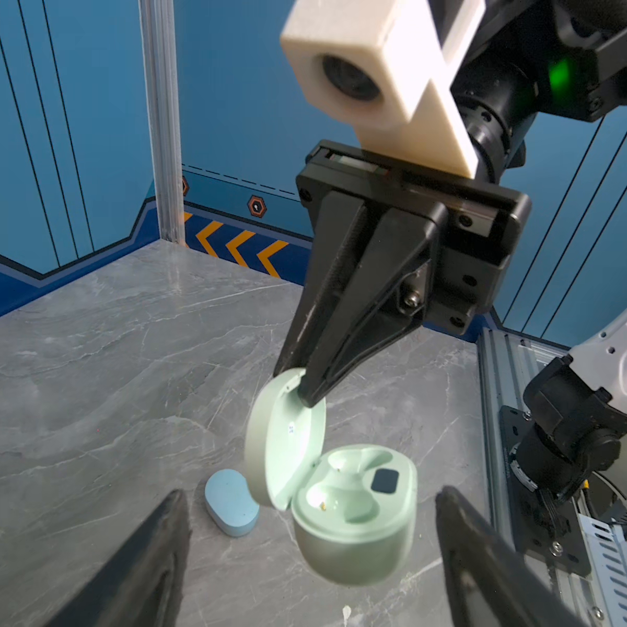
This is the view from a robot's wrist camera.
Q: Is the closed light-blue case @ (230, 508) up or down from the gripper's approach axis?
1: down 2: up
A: 1
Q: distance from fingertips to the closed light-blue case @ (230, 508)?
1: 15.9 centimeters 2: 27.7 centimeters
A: 2
